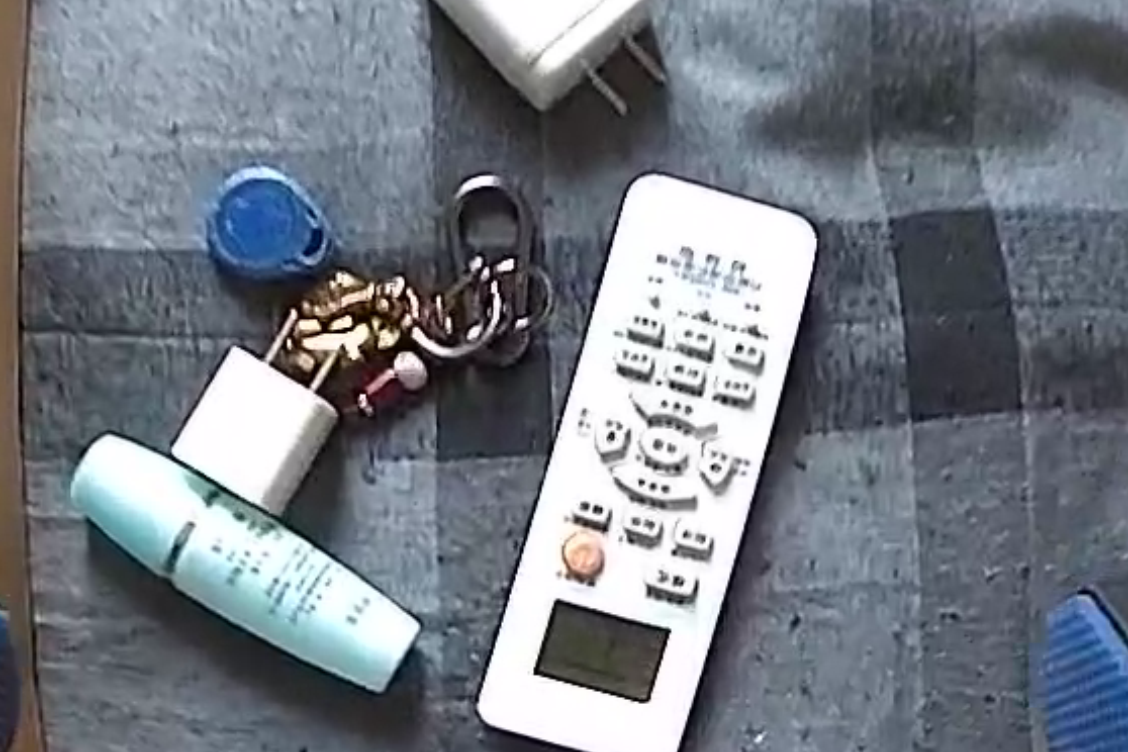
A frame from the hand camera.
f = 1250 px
Question: Which direction word would guide someone correctly about where the white remote is relative to the blue tag @ (261,231), right or left?
Answer: right

Question: If the photo is flipped horizontally, on which side of the white remote would the blue tag @ (261,231) appear: right or left?
Answer: right

Question: If fog creeps into the image from the bottom edge, which of the white remote or the blue tag @ (261,231) is swallowed first?
Answer: the white remote

Question: If the screen darkens row by row starting at the bottom, which of the white remote or the blue tag @ (261,231) goes dark first?
Answer: the white remote

